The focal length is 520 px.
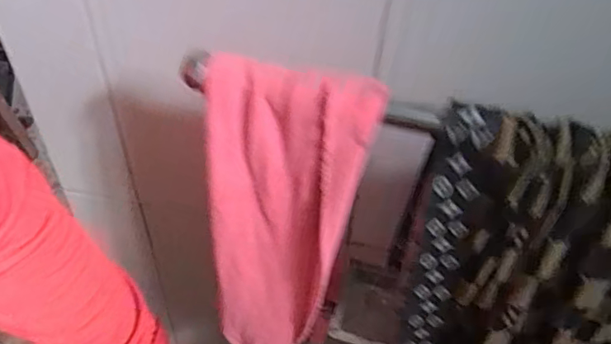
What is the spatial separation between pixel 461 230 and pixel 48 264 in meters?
0.27

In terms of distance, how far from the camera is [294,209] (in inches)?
14.80

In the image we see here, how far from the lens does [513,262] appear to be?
1.085 ft

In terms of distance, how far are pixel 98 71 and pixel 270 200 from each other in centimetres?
24.6

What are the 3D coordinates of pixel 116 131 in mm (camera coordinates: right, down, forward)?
(-203, -44, 549)

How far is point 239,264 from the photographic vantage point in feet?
1.40

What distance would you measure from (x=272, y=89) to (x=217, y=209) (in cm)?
12.1

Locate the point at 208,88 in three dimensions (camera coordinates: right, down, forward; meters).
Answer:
(-0.064, -0.055, 0.338)

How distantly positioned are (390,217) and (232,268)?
18.0cm

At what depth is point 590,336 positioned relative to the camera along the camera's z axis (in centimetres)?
36.4

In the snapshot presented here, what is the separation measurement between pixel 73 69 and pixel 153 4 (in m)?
0.12

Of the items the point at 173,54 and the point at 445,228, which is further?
the point at 173,54

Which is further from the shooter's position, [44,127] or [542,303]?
[44,127]

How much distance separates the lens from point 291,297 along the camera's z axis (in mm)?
448

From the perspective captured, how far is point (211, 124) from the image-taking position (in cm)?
34.9

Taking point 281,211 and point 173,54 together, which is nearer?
point 281,211

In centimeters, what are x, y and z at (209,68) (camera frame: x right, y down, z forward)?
(-6.2, -6.6, 33.1)

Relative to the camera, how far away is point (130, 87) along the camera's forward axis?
508 mm

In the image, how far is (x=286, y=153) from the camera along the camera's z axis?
0.34 metres

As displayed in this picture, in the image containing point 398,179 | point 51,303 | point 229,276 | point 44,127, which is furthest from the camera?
point 44,127

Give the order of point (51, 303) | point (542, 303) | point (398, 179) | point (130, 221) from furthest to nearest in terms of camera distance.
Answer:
point (130, 221) → point (398, 179) → point (542, 303) → point (51, 303)

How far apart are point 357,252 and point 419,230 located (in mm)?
203

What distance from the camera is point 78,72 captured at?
1.658 ft
